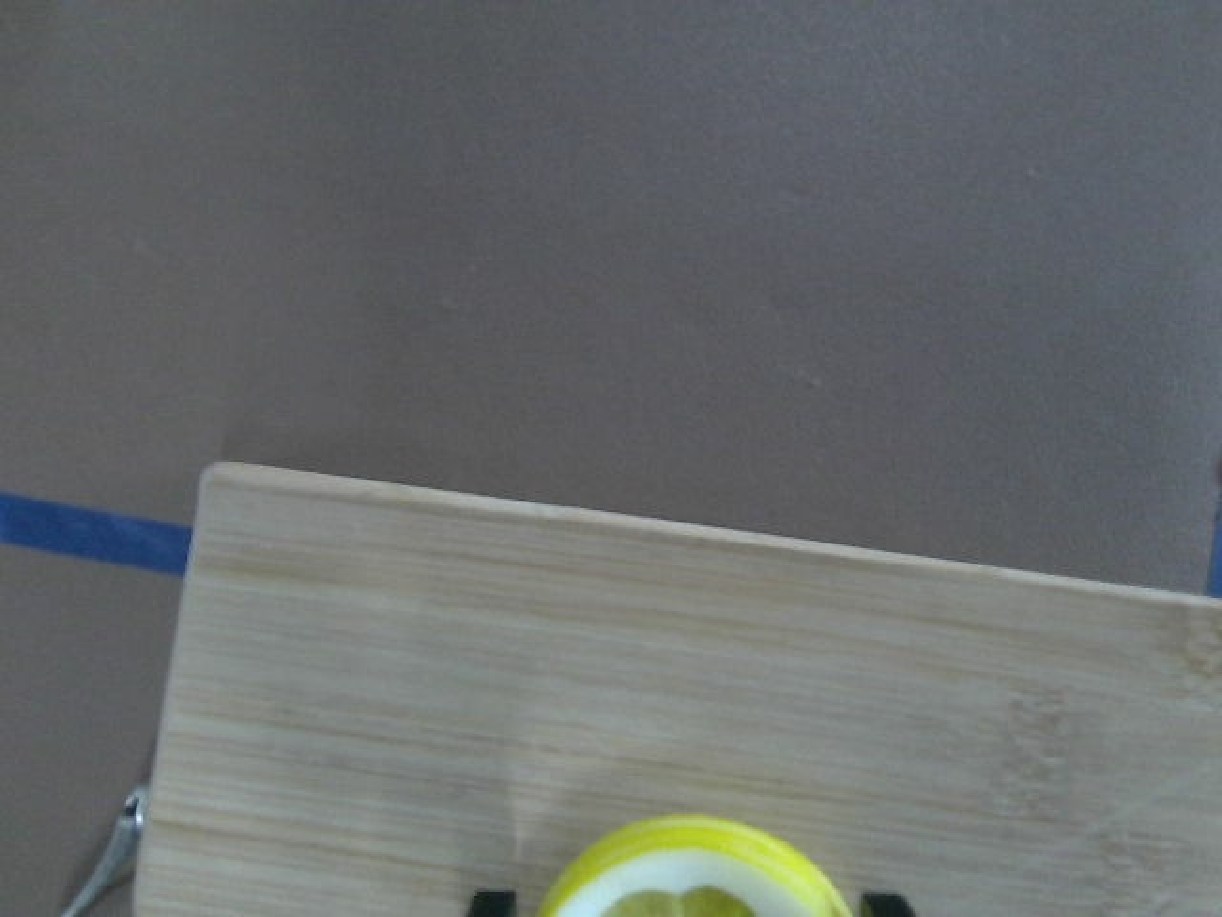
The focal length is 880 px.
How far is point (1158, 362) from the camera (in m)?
0.178
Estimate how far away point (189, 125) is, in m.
0.186
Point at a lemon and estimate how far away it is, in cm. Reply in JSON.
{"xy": [694, 870], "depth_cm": 14.4}
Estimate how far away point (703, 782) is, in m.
0.158
